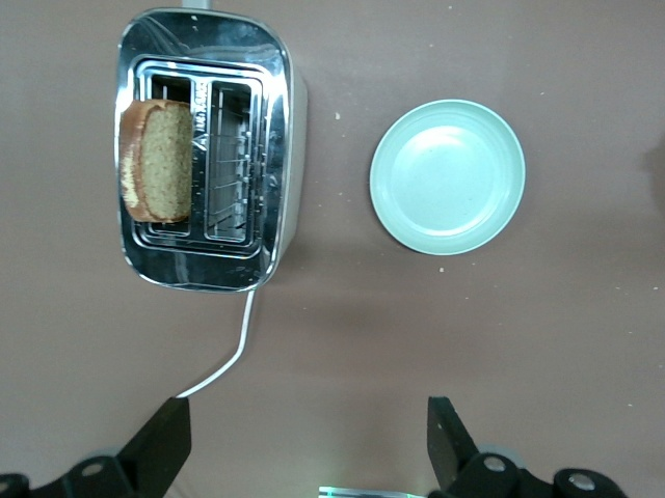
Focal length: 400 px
Out of the mint-green plate at column 447, row 175 and the bread slice at column 156, row 127, closest to the camera is the bread slice.
The span of the mint-green plate at column 447, row 175 from edge to edge is 7.8 inches.
